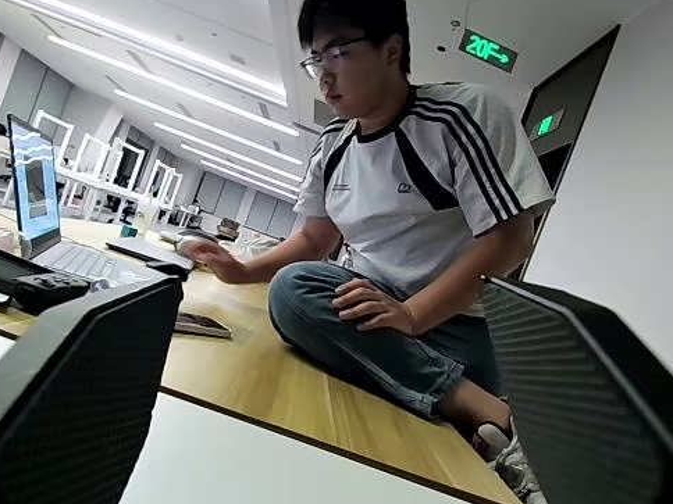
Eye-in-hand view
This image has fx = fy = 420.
**Question:** The point at column 284, row 386 — depth?
**Answer:** Depth: 56.7 centimeters.

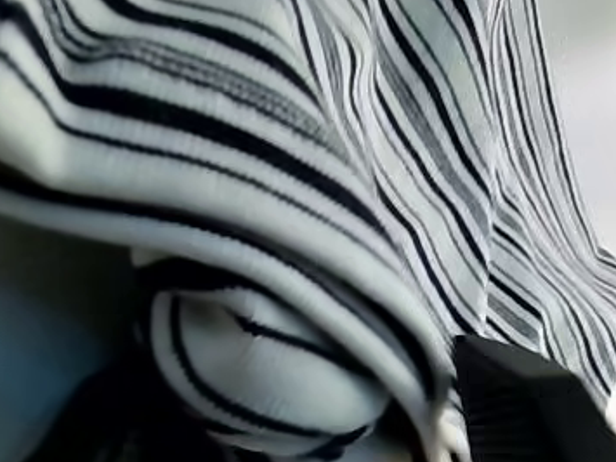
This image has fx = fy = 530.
**Question:** The point at column 243, row 186 — depth?
**Answer:** Depth: 6.4 centimeters.

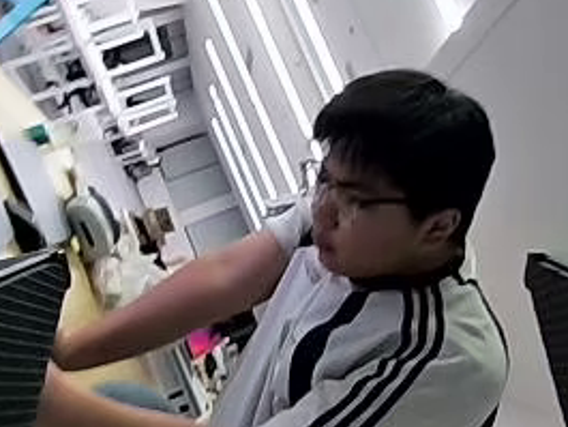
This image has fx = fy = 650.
**Question:** The point at column 69, row 357 — depth?
**Answer:** Depth: 91.4 centimeters.

